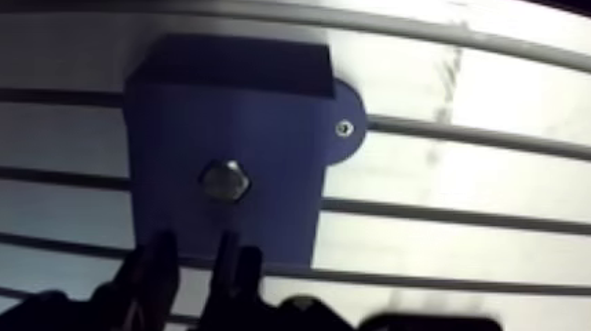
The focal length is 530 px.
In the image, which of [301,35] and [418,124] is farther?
[418,124]

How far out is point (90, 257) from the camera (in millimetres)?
307

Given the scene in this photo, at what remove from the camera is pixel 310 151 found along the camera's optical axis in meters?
0.189

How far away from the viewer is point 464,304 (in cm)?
31.8

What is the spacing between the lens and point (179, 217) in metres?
0.204

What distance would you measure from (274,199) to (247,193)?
11 mm

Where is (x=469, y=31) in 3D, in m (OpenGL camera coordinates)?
(0.083, 0.065, -0.238)

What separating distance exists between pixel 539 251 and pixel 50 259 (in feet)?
1.007

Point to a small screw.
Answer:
[345, 130]

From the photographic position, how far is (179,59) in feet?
0.668

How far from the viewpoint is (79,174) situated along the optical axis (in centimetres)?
28.3

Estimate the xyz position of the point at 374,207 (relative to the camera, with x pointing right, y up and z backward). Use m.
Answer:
(0.043, -0.023, -0.288)

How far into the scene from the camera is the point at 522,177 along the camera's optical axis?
0.271 m

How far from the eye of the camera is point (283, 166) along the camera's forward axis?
192 millimetres

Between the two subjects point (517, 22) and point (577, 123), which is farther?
point (577, 123)

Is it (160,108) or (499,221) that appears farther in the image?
(499,221)

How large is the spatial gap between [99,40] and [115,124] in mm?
46

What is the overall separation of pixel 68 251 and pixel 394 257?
0.656 ft
